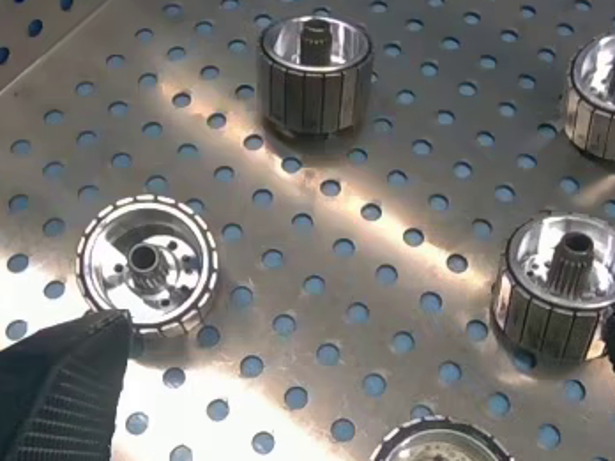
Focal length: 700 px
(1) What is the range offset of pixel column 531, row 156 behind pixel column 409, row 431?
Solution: approx. 7.7 cm
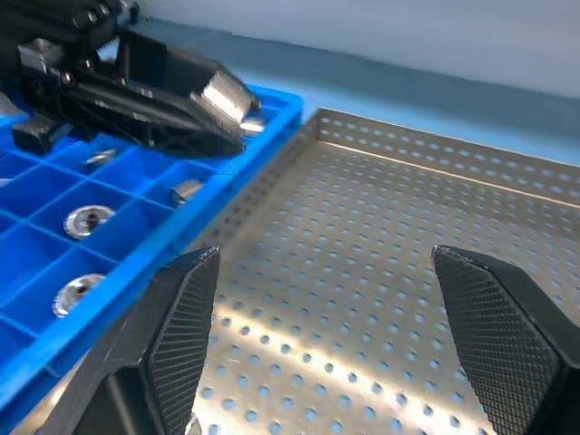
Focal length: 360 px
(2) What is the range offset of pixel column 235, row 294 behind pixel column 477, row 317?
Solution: approx. 19.2 cm
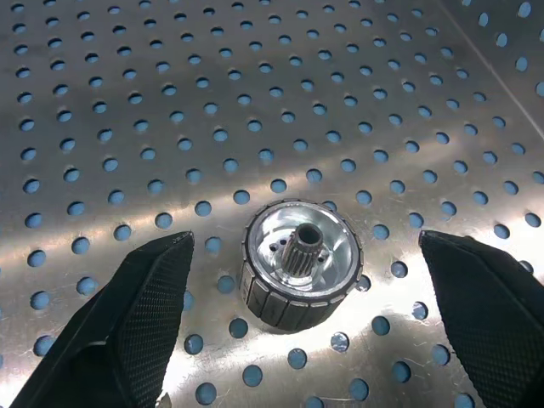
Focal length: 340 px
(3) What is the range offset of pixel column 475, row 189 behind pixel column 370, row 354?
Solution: approx. 3.6 cm
